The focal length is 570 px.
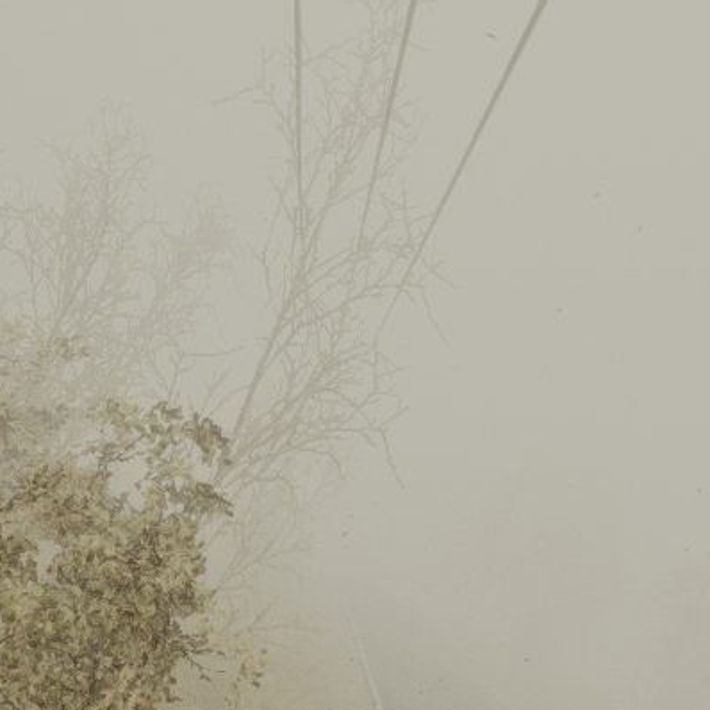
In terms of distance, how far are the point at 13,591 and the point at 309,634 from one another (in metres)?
17.3

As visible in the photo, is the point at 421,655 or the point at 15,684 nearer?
the point at 15,684

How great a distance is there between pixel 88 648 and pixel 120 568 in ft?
5.92

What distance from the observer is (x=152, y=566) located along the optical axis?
4.48m

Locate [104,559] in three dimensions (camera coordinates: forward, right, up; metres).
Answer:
(4.22, -2.03, -1.67)

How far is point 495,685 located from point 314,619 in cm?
1155

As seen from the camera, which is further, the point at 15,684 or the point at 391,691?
the point at 391,691

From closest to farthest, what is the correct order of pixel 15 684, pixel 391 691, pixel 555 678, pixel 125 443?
pixel 15 684
pixel 125 443
pixel 391 691
pixel 555 678

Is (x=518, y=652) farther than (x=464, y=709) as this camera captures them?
Yes

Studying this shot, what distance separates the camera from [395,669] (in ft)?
69.9

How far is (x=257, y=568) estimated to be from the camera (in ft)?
77.1

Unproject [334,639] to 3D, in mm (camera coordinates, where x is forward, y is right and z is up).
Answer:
(21868, -886, -11614)

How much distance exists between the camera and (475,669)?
29.3m

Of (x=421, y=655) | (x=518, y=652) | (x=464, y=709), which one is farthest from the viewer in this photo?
(x=518, y=652)

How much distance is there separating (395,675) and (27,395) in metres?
16.9

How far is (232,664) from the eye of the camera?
13625 mm

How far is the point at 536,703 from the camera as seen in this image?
2753cm
